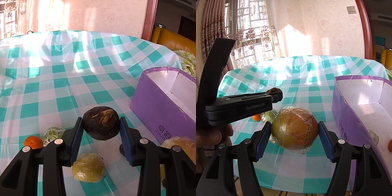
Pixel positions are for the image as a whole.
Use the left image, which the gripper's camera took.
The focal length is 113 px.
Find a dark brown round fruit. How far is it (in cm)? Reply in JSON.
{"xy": [101, 125], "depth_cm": 10.7}
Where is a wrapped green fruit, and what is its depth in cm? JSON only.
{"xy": [52, 133], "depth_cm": 19.0}
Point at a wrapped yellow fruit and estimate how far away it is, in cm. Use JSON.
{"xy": [88, 168], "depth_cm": 15.6}
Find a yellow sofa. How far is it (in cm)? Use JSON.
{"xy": [179, 44], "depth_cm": 107.6}
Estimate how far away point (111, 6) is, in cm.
70.3
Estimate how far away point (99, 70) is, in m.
0.500
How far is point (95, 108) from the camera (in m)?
0.124
